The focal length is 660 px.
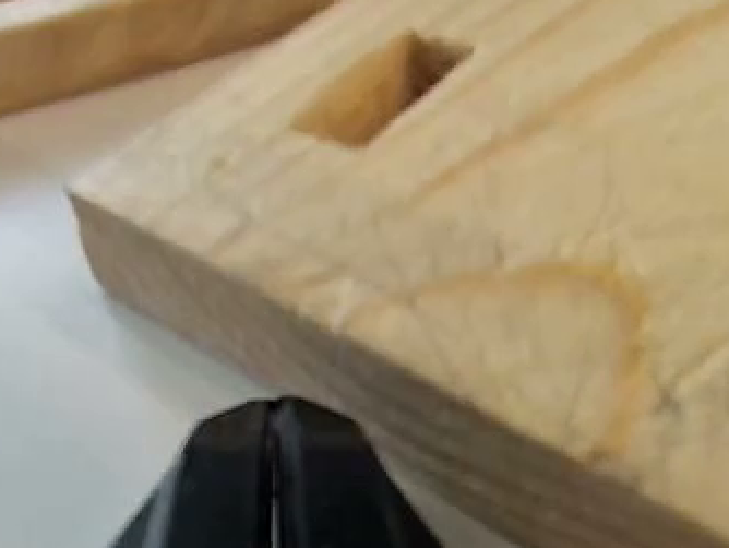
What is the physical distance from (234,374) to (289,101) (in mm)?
51

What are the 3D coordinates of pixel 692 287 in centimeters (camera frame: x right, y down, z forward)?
(4.1, 0.2, 9.4)

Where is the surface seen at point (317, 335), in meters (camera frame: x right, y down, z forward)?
(-0.006, 0.008, 0.092)

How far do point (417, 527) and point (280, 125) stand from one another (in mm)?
76

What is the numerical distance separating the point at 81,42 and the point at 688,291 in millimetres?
138

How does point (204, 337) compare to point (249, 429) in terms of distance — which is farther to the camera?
point (204, 337)

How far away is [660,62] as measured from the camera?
129mm

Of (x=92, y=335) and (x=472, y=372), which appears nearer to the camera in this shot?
(x=472, y=372)

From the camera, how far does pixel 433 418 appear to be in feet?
0.286

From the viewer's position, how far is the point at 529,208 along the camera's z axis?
10.5cm

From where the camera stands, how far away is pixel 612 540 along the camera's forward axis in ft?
0.268

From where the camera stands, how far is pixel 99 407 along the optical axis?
0.100m

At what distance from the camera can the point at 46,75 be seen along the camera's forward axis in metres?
0.159

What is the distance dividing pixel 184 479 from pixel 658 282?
0.216ft

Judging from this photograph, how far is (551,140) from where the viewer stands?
0.116 m

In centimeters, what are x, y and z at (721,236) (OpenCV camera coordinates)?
(4.7, -0.4, 10.0)

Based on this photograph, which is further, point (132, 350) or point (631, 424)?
point (132, 350)

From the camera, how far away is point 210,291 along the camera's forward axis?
102 millimetres

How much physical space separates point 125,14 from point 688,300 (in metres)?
0.135

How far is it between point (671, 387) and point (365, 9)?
0.325 feet

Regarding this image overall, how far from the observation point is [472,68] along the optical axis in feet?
0.430
